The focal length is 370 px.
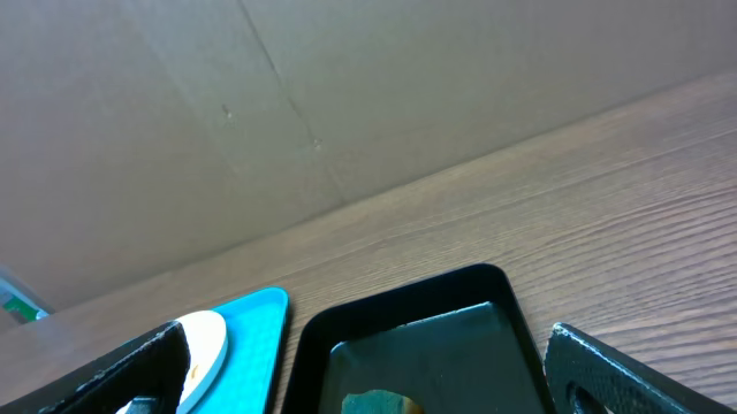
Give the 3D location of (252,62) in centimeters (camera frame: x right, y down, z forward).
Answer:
(-16.8, -21.4, 55.6)

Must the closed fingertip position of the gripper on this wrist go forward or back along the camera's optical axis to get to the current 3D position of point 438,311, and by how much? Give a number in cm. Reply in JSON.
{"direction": "forward", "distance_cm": 24.7}

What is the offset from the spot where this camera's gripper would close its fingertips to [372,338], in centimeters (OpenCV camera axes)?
(0.7, 9.1, 25.8)

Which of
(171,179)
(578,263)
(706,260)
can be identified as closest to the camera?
(706,260)

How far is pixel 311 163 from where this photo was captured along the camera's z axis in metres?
0.630

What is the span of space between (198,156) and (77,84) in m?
0.207

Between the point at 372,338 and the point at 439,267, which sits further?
the point at 439,267

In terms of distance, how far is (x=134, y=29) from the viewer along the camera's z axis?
53.6 centimetres

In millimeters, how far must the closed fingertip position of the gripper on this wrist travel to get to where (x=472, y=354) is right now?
230

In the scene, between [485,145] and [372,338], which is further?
[485,145]

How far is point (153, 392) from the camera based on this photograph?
0.267ft

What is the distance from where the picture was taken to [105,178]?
0.662 metres

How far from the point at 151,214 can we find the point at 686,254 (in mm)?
767

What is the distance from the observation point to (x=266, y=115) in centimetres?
59.4

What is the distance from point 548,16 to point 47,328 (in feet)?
3.566

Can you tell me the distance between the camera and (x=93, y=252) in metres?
0.748

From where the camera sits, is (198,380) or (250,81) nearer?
(198,380)

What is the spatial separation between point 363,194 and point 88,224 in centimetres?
53.8

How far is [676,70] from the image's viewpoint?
0.529m

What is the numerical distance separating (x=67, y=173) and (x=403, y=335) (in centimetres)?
67.5

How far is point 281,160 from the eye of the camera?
630 mm

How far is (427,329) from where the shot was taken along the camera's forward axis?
0.333 metres

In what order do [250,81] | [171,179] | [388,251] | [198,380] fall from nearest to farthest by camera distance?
[198,380], [388,251], [250,81], [171,179]

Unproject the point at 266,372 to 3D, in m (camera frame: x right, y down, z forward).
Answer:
(-0.099, 0.168, 0.374)

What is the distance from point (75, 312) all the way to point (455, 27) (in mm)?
923

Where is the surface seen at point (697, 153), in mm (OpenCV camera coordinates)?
(351, -55, 391)

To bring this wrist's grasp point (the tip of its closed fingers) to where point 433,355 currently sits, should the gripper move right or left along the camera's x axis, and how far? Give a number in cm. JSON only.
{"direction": "right", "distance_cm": 5.6}
